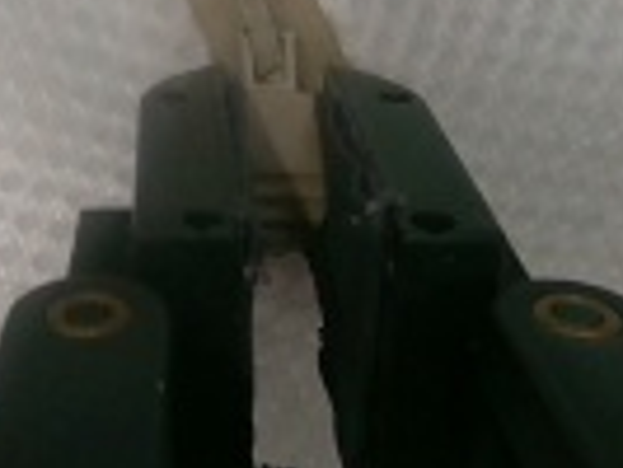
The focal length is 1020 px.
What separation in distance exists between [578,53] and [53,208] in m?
0.074

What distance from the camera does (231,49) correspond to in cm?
11.4

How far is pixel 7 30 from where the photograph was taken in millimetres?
123

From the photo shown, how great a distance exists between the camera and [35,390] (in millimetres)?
64

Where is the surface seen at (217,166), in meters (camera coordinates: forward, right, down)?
(0.087, -0.008, -0.006)

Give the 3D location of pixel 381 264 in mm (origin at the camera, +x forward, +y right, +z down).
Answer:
(79, 5, 2)

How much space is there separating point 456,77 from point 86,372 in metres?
0.085

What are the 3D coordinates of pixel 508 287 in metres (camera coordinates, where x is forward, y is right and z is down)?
(0.078, 0.014, 0.004)

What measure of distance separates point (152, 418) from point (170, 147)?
0.108 feet

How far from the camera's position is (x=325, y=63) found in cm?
11.9

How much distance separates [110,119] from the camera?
0.118 m

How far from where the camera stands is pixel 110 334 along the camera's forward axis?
0.070m

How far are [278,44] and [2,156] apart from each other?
0.035 m

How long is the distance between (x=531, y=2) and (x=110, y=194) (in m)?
0.064

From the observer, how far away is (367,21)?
0.128 metres

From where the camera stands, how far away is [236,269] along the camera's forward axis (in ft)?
0.258

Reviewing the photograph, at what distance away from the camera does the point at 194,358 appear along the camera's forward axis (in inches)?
3.10
